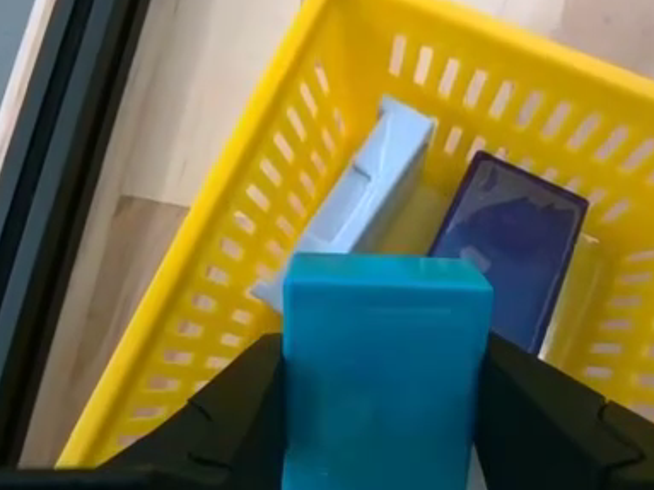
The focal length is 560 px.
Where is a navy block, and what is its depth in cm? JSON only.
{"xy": [508, 251], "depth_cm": 13.6}
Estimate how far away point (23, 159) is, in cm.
16.2
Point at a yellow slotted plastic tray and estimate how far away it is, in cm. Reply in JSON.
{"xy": [209, 251], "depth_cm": 12.0}
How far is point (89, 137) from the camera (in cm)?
17.3
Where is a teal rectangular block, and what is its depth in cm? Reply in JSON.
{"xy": [383, 391], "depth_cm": 9.1}
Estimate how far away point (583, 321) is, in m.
0.157
